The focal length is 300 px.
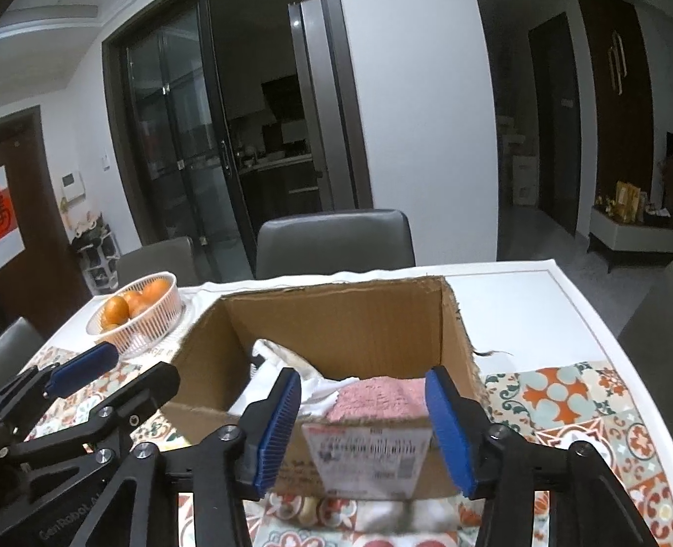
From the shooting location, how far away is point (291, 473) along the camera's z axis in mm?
196

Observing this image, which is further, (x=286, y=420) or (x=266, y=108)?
(x=266, y=108)

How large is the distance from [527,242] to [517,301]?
2170 millimetres

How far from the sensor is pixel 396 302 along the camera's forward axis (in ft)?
0.897

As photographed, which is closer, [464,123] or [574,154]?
[464,123]

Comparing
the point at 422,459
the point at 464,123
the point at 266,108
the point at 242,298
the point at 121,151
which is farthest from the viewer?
the point at 266,108

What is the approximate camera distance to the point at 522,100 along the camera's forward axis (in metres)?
2.481

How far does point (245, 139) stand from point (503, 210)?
3145 mm

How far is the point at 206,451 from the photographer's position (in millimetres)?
67

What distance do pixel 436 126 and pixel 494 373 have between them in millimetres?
1131

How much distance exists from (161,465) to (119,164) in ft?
7.010

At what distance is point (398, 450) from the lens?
157mm

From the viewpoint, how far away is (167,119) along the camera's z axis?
1.445 metres

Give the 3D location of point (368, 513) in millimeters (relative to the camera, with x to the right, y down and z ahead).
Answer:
(24, 213, 209)

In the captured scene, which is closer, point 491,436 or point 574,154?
point 491,436

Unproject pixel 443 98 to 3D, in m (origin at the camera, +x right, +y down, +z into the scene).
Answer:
(0.429, -0.744, 1.071)

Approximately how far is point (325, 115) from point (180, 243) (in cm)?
97.9

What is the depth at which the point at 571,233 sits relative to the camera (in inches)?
84.75

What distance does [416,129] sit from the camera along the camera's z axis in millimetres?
1163

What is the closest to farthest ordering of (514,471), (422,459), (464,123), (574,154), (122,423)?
(514,471), (122,423), (422,459), (464,123), (574,154)

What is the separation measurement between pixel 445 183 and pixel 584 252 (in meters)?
1.616

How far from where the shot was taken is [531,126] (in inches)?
100.61

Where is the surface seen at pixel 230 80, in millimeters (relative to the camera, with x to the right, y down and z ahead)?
(-1324, -2357, 3003)
